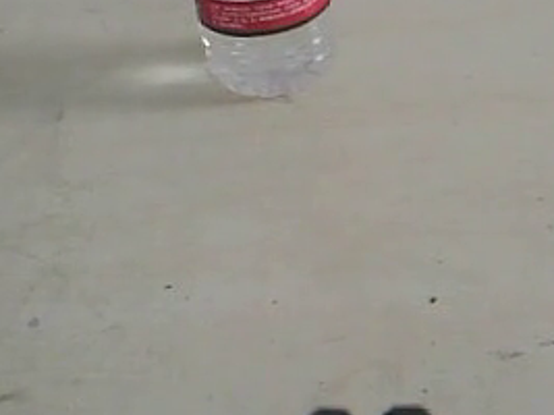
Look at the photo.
- depth of the spot at pixel (420,258): 14.9 inches
- more distant of the spot at pixel (104,73) / the spot at pixel (401,252): the spot at pixel (104,73)
- depth to the spot at pixel (137,303): 15.2 inches
- camera range to the spot at pixel (243,401): 13.4 inches
- measured distance the spot at pixel (104,73) to the spot at pixel (131,291): 6.7 inches
- the spot at pixel (515,279) depth (from camera): 14.2 inches
- the spot at pixel (515,279) to the spot at pixel (401,252) dist: 1.8 inches
- the spot at pixel (131,291) z distance from camera: 15.4 inches
